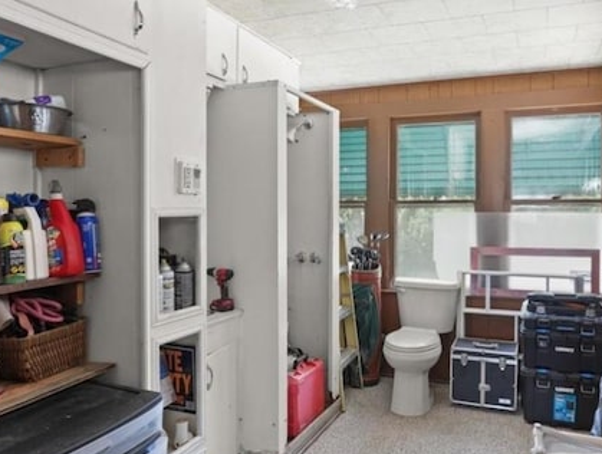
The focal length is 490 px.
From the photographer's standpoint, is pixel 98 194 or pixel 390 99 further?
pixel 390 99

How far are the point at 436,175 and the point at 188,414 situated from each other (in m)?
2.83

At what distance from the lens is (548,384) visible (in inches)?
117

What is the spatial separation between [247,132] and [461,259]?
2.23 meters

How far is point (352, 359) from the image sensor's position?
11.9 feet

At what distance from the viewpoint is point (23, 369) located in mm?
1508

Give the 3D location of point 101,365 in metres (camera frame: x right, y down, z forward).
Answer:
(-0.65, 0.46, 1.72)

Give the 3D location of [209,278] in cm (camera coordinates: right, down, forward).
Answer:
(-48, 27, 271)

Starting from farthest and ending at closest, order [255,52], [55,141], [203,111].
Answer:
[255,52] → [203,111] → [55,141]

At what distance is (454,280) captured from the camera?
3937mm

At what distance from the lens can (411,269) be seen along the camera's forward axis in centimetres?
412

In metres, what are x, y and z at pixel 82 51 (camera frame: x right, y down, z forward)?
(-0.65, -0.53, 1.55)

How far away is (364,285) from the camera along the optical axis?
3808 mm

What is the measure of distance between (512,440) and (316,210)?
6.07 feet

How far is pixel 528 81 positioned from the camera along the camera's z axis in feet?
11.8

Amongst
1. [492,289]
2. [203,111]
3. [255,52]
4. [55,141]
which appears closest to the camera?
[55,141]

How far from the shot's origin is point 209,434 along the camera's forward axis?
2.38 meters

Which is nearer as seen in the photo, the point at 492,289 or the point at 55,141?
the point at 55,141

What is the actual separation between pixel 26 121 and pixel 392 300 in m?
3.11

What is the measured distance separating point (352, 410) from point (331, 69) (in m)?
2.49

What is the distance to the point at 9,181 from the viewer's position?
5.59 feet

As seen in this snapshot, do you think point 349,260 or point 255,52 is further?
point 349,260

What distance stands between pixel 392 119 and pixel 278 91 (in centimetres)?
186
